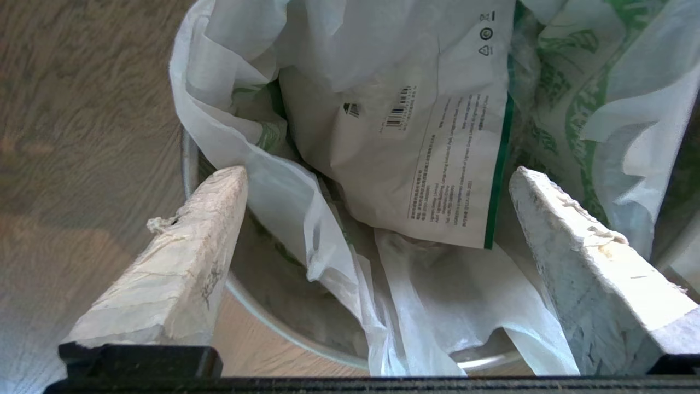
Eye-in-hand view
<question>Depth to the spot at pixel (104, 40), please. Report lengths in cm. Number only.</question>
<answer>37.0</answer>
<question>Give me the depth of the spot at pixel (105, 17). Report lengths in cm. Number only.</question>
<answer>36.1</answer>
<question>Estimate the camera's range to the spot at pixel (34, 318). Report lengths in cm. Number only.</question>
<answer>51.2</answer>
